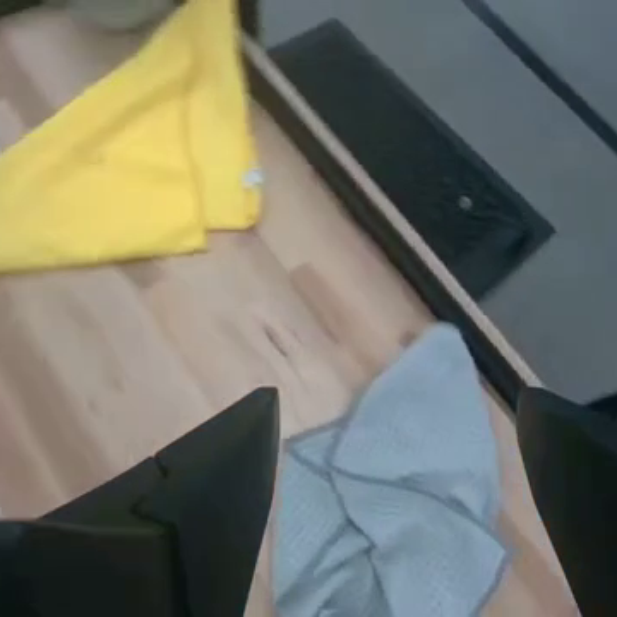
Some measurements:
1. Which way, up or down in its own camera frame, should the end effector shift to point directly at the cloth @ (x=388, y=549)?
That's a move down.
2. So how far away from us is the cloth @ (x=388, y=549) in this picture? Give it in cm.
Depth: 44.7 cm.
